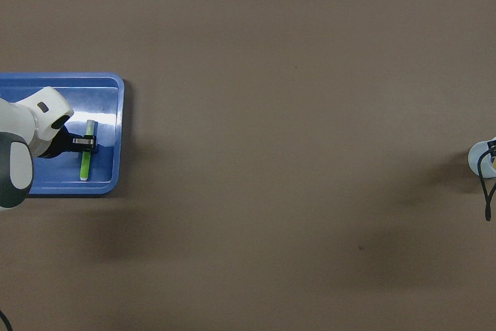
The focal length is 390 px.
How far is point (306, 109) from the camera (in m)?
0.892
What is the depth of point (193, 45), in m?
0.915
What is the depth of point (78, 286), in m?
0.821
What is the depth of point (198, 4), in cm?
92.7
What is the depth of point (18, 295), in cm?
82.0
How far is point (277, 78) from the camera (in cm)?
89.9
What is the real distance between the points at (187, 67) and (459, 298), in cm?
79.4
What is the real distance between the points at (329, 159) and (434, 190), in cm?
24.3
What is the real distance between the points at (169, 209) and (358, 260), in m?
0.430
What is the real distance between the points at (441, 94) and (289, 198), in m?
0.426
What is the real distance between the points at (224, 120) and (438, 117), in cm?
49.4
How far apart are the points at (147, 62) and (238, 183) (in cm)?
35.1
